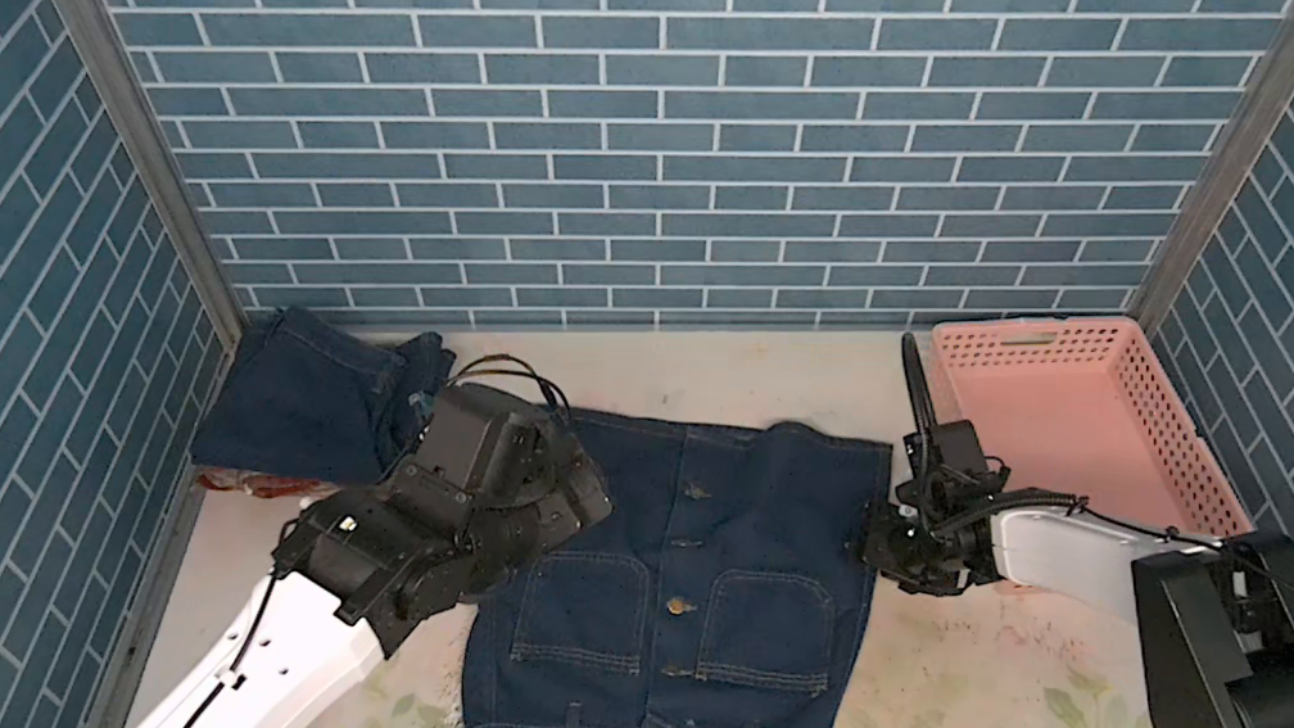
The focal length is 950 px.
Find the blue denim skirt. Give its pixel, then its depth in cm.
(303, 398), 106.0 cm
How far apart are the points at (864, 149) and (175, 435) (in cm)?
87.6
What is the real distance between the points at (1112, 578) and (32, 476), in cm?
89.4
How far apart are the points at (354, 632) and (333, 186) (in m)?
0.771
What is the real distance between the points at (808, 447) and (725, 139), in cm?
36.2
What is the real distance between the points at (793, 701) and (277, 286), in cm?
82.9
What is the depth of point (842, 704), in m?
0.919
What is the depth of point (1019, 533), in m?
0.698
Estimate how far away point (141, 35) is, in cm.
96.5
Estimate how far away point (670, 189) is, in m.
1.110
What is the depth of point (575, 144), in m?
1.069
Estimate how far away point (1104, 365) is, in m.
1.193
